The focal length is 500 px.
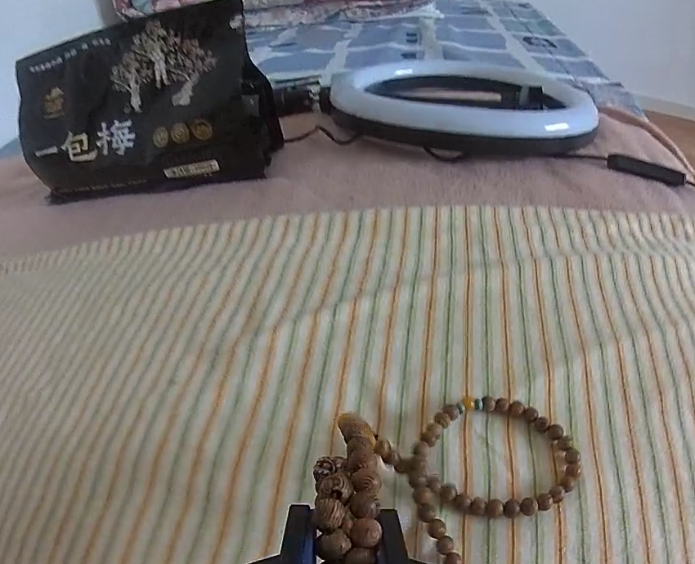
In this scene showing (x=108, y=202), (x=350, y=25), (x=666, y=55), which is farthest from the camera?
(x=666, y=55)

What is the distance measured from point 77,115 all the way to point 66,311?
0.660 feet

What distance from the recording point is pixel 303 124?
0.47 metres

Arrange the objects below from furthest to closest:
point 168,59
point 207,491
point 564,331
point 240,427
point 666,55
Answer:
point 666,55, point 168,59, point 564,331, point 240,427, point 207,491

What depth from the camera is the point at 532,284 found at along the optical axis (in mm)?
256

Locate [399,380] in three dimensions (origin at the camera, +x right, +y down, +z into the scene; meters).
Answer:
(0.023, 0.043, 0.217)

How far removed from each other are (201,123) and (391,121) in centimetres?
14.6

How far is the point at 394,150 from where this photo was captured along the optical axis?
407 mm

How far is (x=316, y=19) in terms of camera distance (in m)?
1.02

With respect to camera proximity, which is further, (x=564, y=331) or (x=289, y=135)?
(x=289, y=135)

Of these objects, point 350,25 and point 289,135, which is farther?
point 350,25

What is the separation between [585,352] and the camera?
0.709 ft

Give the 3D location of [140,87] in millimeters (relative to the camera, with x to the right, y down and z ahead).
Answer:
(-166, -169, 370)

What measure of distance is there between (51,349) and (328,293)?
0.17m

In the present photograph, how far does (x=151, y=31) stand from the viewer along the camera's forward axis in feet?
1.13

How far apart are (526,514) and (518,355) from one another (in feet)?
0.26

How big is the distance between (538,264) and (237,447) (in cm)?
18.5

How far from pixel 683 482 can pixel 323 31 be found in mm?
991

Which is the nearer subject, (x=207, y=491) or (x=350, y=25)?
(x=207, y=491)

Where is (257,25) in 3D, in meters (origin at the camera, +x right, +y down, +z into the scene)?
(-0.194, -0.598, 1.036)

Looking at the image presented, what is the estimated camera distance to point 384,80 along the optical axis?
20.49 inches

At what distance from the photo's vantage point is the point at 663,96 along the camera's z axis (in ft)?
4.50

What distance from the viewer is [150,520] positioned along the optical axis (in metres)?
0.17
